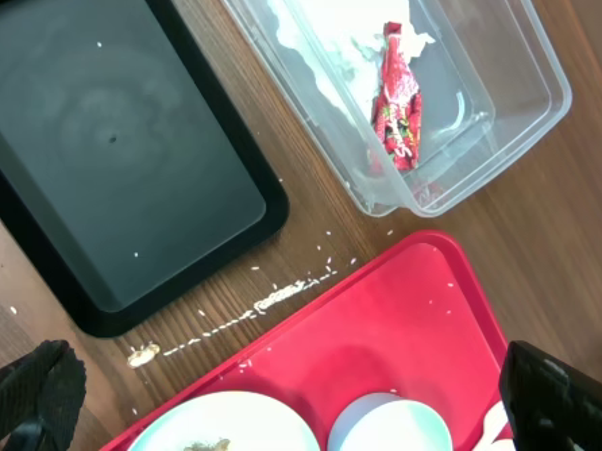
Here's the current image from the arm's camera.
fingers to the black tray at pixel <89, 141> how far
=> 31.7cm
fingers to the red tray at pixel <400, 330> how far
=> 36.9cm
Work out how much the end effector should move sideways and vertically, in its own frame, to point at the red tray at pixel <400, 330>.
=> right 10.9cm / down 22.9cm
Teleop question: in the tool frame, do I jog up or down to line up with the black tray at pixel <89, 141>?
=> down
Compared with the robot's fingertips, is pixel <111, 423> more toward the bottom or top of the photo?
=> bottom
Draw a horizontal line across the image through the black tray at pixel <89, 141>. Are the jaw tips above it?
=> no
